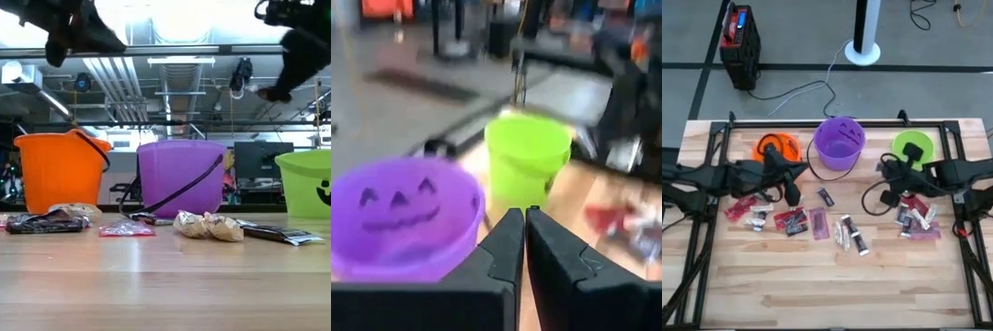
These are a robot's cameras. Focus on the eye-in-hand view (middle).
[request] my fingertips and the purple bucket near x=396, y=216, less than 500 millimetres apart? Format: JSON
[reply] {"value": true}
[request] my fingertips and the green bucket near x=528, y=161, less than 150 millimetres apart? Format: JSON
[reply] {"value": false}
